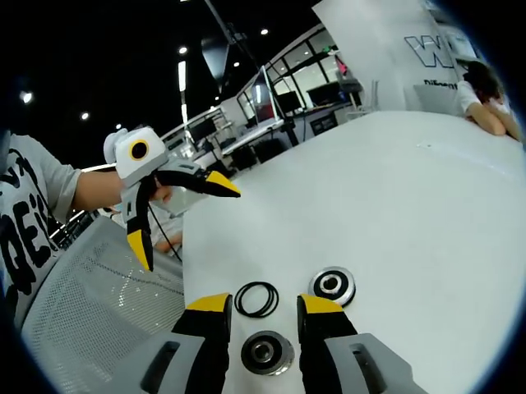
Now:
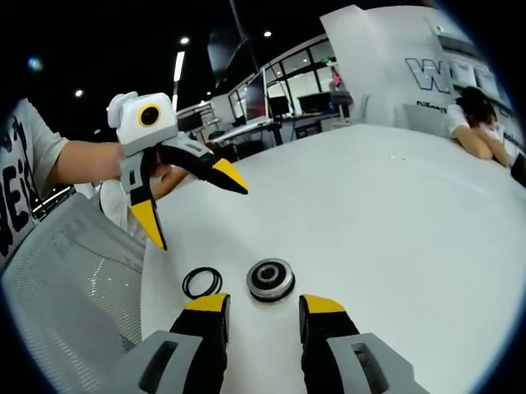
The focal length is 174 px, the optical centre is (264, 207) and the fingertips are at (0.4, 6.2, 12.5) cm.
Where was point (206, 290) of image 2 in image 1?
[263, 306]
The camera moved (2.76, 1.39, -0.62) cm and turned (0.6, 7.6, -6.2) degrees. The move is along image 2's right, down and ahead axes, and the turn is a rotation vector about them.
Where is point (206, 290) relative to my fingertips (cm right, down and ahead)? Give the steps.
In image 1: (263, 306)
Lens distortion: too large to triangulate
Estimated depth ~ 15.9 cm
Right of the camera ~ -6.0 cm
Down from the camera ~ 8.6 cm
Offset = (right, down, depth) - fingertips = (-6.0, 8.6, 15.9) - (0.4, 6.2, 12.5) = (-6.4, 2.4, 3.4) cm
Between the fingers? no
